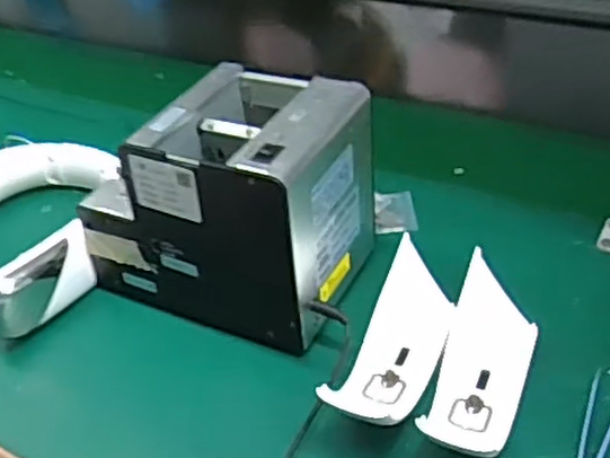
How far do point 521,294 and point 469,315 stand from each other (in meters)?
0.061

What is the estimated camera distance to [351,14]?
2137mm

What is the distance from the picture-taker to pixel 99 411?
1.761ft

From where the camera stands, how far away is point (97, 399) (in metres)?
0.542

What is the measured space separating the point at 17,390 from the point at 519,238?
399 millimetres

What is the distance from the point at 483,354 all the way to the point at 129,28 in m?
2.496

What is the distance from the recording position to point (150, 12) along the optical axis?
2792 mm

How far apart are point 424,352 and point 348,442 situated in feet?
0.270

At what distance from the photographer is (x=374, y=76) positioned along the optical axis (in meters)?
2.284

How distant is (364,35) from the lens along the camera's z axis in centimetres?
216.8

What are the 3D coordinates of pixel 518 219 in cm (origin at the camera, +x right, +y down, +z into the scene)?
(17.4, -0.8, 63.7)

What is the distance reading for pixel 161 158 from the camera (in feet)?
1.532

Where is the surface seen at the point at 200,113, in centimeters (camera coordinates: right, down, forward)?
(-7.3, -8.1, 52.1)

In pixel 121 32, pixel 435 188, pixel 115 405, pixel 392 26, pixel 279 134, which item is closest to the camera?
pixel 279 134

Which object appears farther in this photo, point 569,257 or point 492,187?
point 492,187

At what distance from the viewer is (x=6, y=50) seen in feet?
8.032

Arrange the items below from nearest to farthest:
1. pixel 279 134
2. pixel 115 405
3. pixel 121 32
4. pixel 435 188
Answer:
1. pixel 279 134
2. pixel 115 405
3. pixel 435 188
4. pixel 121 32

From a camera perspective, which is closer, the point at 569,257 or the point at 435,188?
the point at 569,257

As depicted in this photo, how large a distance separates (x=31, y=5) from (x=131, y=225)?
2180mm

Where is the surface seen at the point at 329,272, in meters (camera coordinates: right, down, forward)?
(0.017, 0.030, 0.524)

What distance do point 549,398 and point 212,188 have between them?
0.800 feet

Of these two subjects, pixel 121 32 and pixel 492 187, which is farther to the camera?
pixel 121 32

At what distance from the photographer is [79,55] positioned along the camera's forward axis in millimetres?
2600
